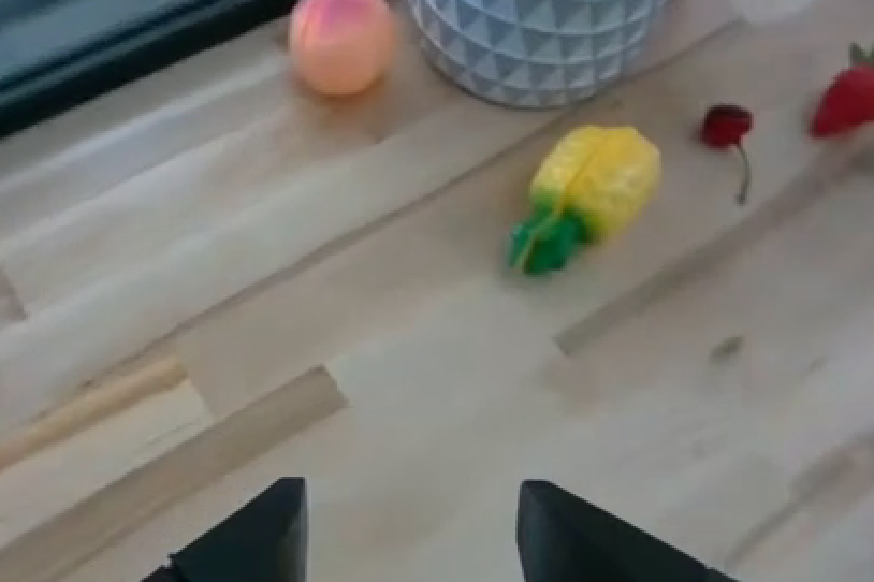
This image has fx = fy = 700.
If the yellow pineapple near column 595, row 179 is dragged toward the strawberry near column 864, row 93, which side of the yellow pineapple near column 595, row 179 leads, left or right? right
Compared with panning left, does panning the camera right carry less or more chance of the yellow pineapple near column 595, row 179 blocking the middle of the view? more
Seen from the camera, to align the gripper with the strawberry near column 864, row 93, should I move the gripper right or left? right
